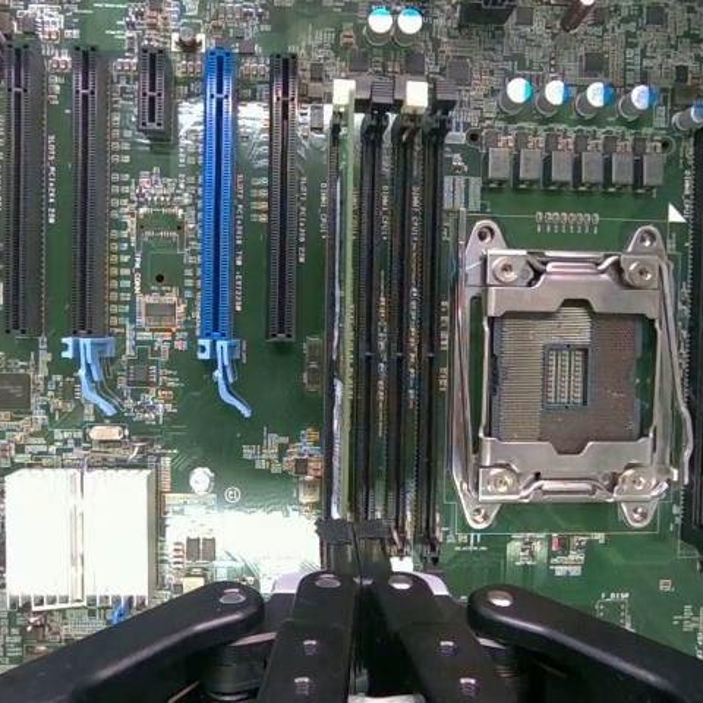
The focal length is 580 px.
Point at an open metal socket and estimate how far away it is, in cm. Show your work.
Position in the image: (571, 374)
Edges: (571, 251), (571, 501)
Apparent size = 501 - 251 = 250 px
Actual size ≈ 8.4 cm
Depth = focal length · actual size / apparent size = 580 · 8.4 / 250 = 19.5 cm
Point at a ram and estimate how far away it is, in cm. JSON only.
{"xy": [340, 308], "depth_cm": 19.0}
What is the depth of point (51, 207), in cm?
18.6
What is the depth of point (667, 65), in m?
0.20
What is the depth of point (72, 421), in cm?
18.8
